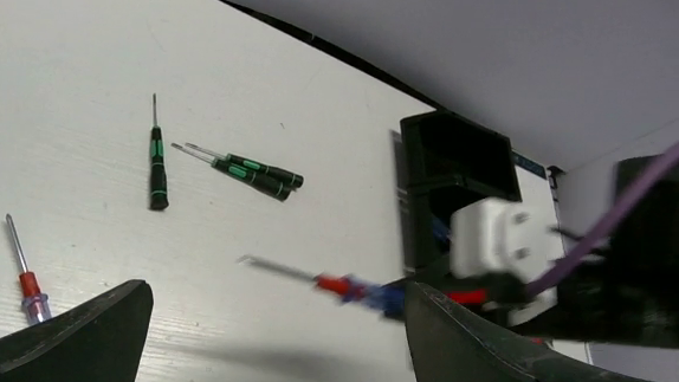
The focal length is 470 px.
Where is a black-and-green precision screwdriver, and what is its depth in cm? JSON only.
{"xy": [270, 186], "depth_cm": 55.3}
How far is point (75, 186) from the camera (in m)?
0.45
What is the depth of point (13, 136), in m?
0.44
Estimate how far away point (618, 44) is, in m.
0.68
